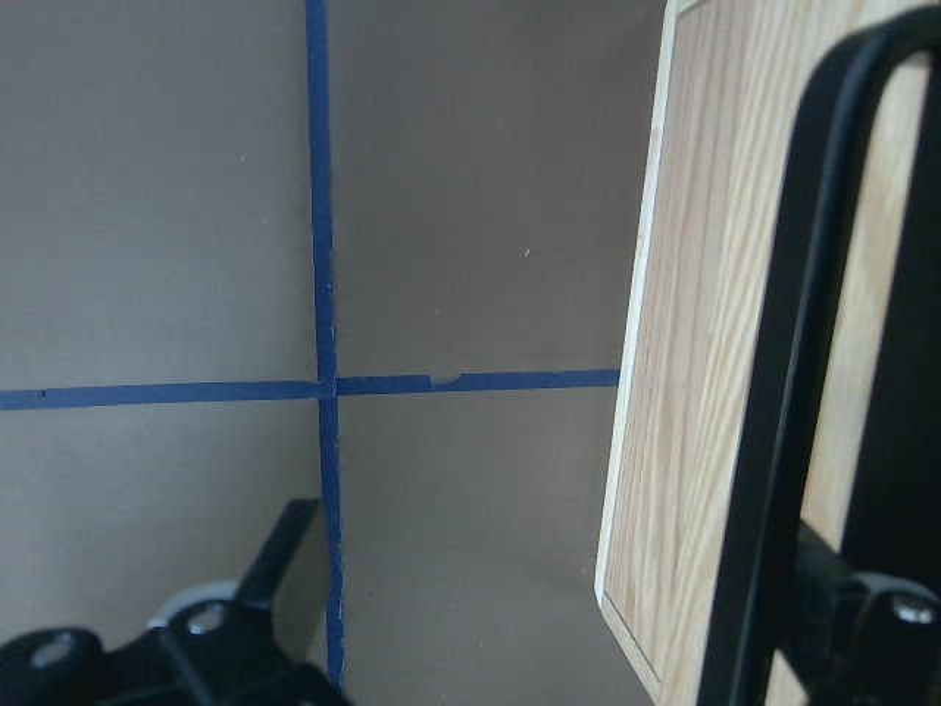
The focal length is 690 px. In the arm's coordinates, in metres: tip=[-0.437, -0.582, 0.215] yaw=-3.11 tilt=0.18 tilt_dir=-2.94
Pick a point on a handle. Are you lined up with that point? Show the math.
Handle: pixel (780, 381)
Spot straight below the gripper: (444, 354)
Gap right in the image ~ 0.032 m
Gap up in the image ~ 0.041 m, ignoring height (the point only appears below the landing spot because of the viewpoint)
Image right, in the arm's axes = (cos(yaw), sin(yaw)) = (cos(-3.11), sin(-3.11)) = (-1.000, -0.032)
Image up, in the arm's axes = (-sin(yaw), cos(yaw)) = (0.032, -1.000)
Move = gap right * image right + gap up * image up = 0.032 * (-1.000, -0.032) + 0.041 * (0.032, -1.000) = (-0.031, -0.042) m
Target = tip + move = (-0.437, -0.582) + (-0.031, -0.042) = (-0.468, -0.624) m
Distance to move = sqrt((-0.031)**2 + (-0.042)**2) = 0.052 m
Lined up (within 0.02 m)? 0.052 >= 0.02, so no
